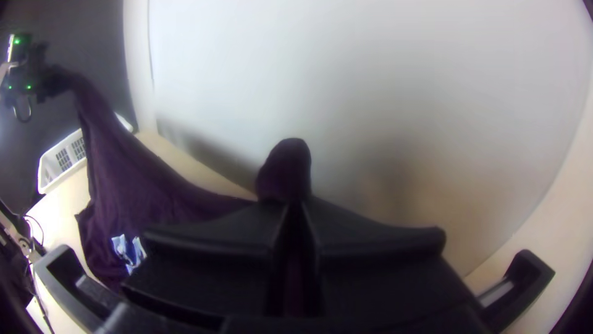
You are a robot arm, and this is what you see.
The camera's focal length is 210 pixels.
In this picture, how far from the camera is the spot at x=319, y=187 in cm?
69.5cm.
i need the depth for the spot at x=423, y=47
(Unit: cm)
36.5cm.
how far is the spot at x=464, y=186 from the spot at x=306, y=104 in real life
(Unit: cm)
51.1cm.
How far does the camera sit from the spot at x=306, y=104 in cm?
57.8cm.
Need depth of the spot at x=464, y=186 from the camera. (Unit: cm)
44.6cm.
Is the spot at x=207, y=178 at a shallower depth than the spot at x=416, y=126? Return a boolean.
False
Tell me if the spot at x=304, y=47 is beyond 120cm from the camera. Return a boolean.
False
